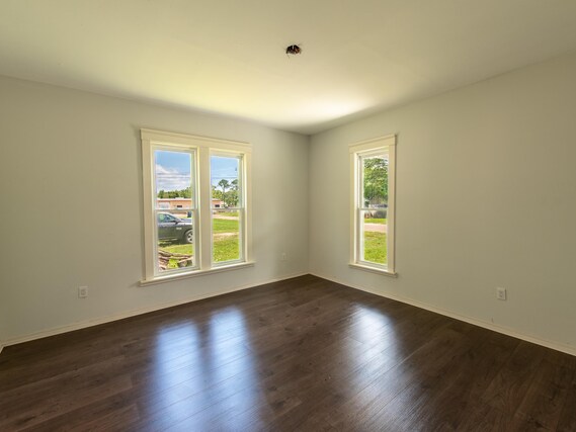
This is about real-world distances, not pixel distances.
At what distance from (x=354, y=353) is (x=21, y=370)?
2.76 metres

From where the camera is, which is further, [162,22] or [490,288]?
[490,288]

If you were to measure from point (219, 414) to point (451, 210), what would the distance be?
2.97 meters

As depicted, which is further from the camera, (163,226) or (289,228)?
(289,228)

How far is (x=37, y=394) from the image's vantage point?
1961 millimetres

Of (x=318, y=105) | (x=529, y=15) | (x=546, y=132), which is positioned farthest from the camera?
(x=318, y=105)

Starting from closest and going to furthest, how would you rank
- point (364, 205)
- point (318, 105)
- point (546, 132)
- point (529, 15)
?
point (529, 15) < point (546, 132) < point (318, 105) < point (364, 205)

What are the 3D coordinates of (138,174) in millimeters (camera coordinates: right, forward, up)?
(-1811, 3279, 505)

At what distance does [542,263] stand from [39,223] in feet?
16.1

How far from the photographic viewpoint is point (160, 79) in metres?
2.68

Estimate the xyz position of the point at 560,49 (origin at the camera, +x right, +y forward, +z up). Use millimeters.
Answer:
(2277, 2092, 1396)

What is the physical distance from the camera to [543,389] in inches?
70.3

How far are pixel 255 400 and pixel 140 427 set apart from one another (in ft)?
2.27

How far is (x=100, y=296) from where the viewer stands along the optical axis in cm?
308

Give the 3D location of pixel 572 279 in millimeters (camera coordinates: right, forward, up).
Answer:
(2482, 2179, -556)

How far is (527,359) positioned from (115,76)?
4.51 m

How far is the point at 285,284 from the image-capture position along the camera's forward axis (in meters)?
4.35

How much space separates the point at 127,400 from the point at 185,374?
392 millimetres

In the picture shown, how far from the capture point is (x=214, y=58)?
2293mm

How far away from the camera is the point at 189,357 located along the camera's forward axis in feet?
7.69

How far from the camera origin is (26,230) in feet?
8.94

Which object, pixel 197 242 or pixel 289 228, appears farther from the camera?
pixel 289 228

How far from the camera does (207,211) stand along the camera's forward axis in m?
3.81
